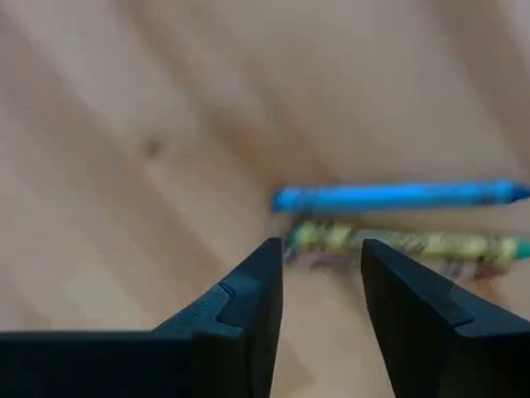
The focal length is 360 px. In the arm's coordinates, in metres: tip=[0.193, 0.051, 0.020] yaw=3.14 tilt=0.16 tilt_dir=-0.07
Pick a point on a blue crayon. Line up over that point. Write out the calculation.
Blue crayon: pixel (403, 196)
Going straight down, the gripper lands at: (336, 223)
Error right in the image ≈ 0.023 m
Error up in the image ≈ 0.012 m
Image right, in the arm's axes = (cos(yaw), sin(yaw)) = (cos(3.14), sin(3.14)) = (-1.000, 0.002)
Image up, in the arm's axes = (-sin(yaw), cos(yaw)) = (-0.002, -1.000)
Move = error right × image right + error up × image up = 0.023 × (-1.000, 0.002) + 0.012 × (-0.002, -1.000) = (-0.023, -0.012) m
Goal = tip + move = (0.193, 0.051) + (-0.023, -0.012) = (0.170, 0.039) m
Length of the move = √((-0.023)² + (-0.012)²) = 0.026 m
Lined up already (within 0.02 m)? 0.026 ≥ 0.02, so no
